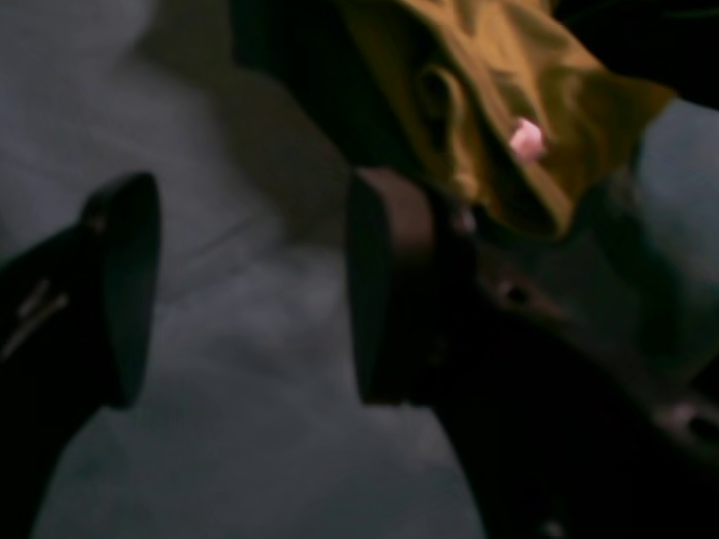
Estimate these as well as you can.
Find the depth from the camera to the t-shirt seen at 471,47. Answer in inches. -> 8.0 in, roughly.
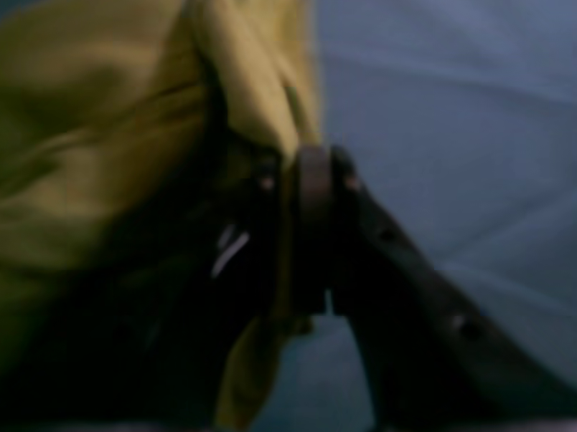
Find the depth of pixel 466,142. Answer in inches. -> 9.4 in, roughly.
